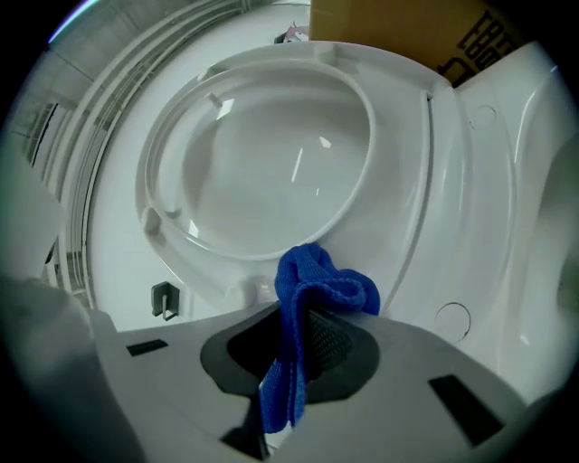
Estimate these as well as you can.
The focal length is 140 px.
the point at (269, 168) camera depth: 18 cm
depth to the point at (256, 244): 19 cm
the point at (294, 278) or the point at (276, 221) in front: The point at (294, 278)
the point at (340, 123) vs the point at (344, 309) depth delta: 7 cm
